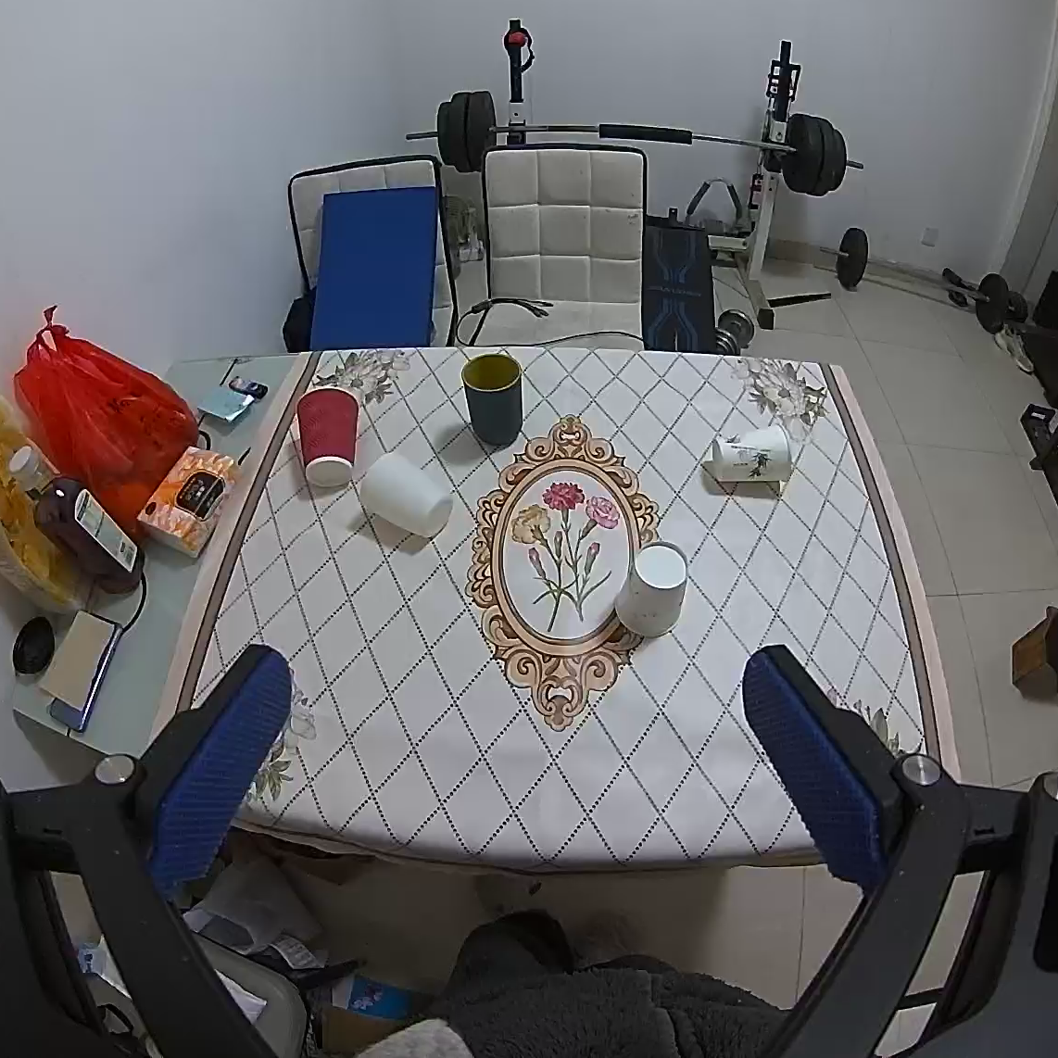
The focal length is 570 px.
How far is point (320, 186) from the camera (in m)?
1.245
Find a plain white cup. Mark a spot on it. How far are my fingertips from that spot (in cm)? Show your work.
Where the fingertips would meet: pixel (512, 629), depth ≈ 13.1 cm
Plain white cup: pixel (397, 491), depth ≈ 62.0 cm
Forward = object depth − fingertip depth = 62.0 − 13.1 = 48.9 cm
Right of the fingertips ≈ -12.8 cm
Down from the fingertips ≈ -2.4 cm
Straight-line distance = √(forward² + right² + down²) = √(48.9² + (-12.8)² + (-2.4)²) = 50.6 cm
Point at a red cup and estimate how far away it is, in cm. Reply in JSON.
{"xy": [325, 411], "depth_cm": 69.5}
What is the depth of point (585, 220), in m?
1.291
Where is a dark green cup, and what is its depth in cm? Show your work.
Position in the image: (490, 378)
Edge pixels: (492, 354), (492, 446)
Span in the image = 446 − 354 = 92 px
Actual span ≈ 11.6 cm
Distance from the camera = focal length × actual span ÷ span in the image = 570 × 11.6 ÷ 92 = 71.9 cm
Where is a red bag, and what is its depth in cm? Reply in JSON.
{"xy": [109, 424], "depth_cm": 62.1}
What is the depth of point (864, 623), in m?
0.540
